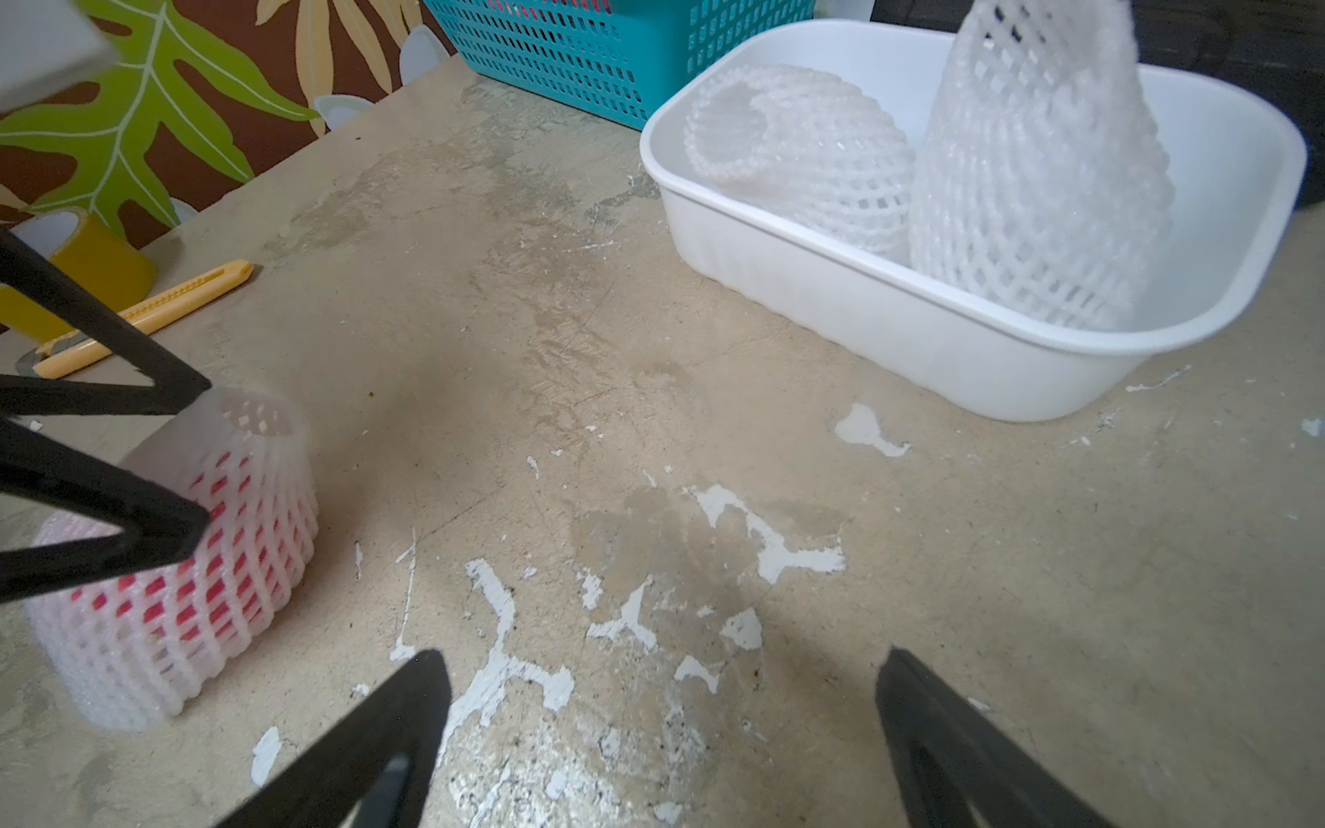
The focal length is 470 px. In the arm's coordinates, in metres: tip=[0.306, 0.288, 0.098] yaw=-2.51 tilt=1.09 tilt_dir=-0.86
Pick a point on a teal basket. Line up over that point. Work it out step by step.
Teal basket: at (609, 56)
Spot straight below the gripper: (697, 715)
Offset right in the picture ≈ -0.040 m
Offset up in the picture ≈ 0.352 m
Picture right, in the arm's axes = (cos(yaw), sin(yaw)) = (cos(-2.51), sin(-2.51)) = (-0.807, -0.590)
Picture up, in the arm's axes = (-sin(yaw), cos(yaw)) = (0.590, -0.807)
Move = offset right × picture right + offset up × picture up = -0.040 × (-0.807, -0.590) + 0.352 × (0.590, -0.807) = (0.240, -0.260) m
Goal = tip + move = (0.306, 0.288) + (0.240, -0.260) = (0.546, 0.028) m
Length of the move = √(0.240² + (-0.260)²) = 0.354 m
Lined up before the move (within 0.02 m)? 0.354 ≥ 0.02, so no
